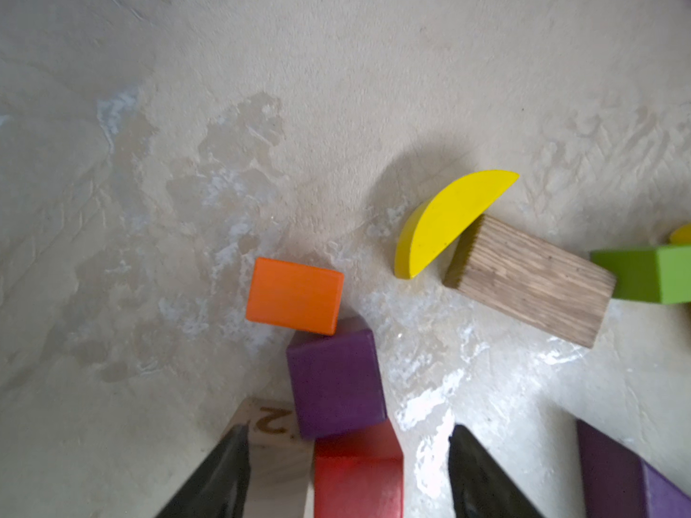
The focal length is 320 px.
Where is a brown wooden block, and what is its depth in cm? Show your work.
Pixel: (531, 281)
Opposite edges: (513, 317), (548, 241)
Span in the image = sqrt((548 - 513)^2 + (317 - 241)^2) = 84 px
Real span ≈ 2.9 cm
Depth = focal length * real span / span in the image = 320 * 2.9 / 84 = 11.0 cm
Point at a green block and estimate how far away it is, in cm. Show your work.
Pixel: (668, 273)
Opposite edges: (660, 246), (664, 303)
Span in the image = sqrt((664 - 660)^2 + (303 - 246)^2) = 57 px
Real span ≈ 1.9 cm
Depth = focal length * real span / span in the image = 320 * 1.9 / 57 = 10.7 cm
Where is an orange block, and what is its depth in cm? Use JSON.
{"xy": [294, 296], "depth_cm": 9.8}
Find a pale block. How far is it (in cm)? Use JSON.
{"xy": [272, 455], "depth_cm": 9.6}
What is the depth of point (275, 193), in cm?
12.4
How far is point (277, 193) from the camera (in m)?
0.124
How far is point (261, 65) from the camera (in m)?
0.123
